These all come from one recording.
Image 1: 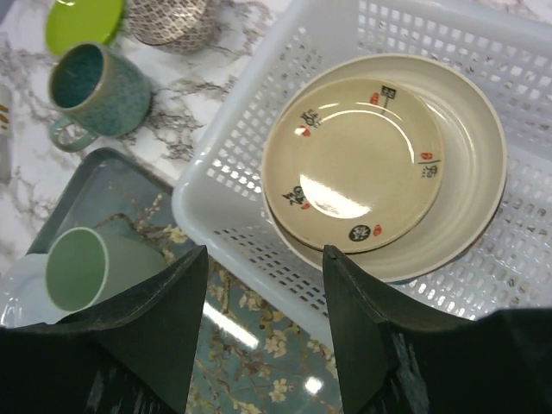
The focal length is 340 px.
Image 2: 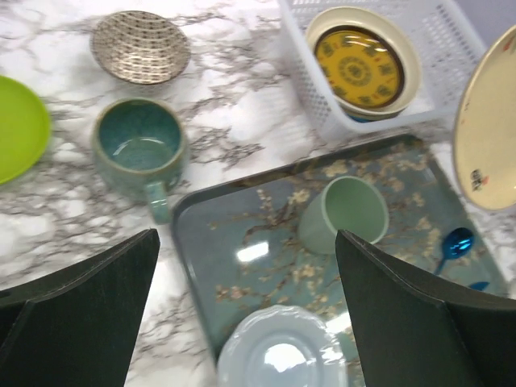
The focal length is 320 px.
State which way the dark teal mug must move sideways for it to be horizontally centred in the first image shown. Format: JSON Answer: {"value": "right"}
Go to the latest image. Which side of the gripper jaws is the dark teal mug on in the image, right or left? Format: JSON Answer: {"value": "left"}
